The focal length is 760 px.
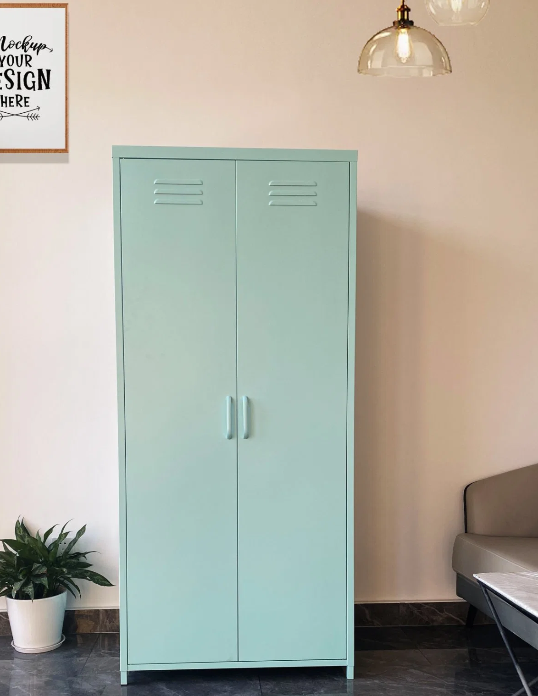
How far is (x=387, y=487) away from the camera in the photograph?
12.7ft

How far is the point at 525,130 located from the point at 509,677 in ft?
8.48

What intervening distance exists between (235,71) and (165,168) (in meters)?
0.91

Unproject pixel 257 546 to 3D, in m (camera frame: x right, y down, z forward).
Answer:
(-0.05, 0.84, 3.22)

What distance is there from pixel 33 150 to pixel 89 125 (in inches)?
11.7

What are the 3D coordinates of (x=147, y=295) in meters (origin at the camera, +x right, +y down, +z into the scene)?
(-0.50, -0.22, 3.14)

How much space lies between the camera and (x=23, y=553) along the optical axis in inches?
139

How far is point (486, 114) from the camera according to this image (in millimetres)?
3840

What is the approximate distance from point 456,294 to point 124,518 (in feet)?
6.44

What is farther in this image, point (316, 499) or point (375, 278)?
point (375, 278)

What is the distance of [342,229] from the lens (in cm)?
320

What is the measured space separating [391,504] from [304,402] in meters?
0.98

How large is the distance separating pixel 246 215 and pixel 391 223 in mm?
974

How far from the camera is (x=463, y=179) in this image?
3.85 metres

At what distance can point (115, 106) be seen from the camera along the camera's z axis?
3.67 metres

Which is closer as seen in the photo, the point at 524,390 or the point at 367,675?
the point at 367,675

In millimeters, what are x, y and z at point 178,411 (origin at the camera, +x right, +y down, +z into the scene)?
(-378, 265, 3178)

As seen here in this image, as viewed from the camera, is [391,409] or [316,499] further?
[391,409]

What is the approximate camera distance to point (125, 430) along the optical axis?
3162mm

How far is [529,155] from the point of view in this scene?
12.7 ft

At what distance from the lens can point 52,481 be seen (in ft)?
12.2
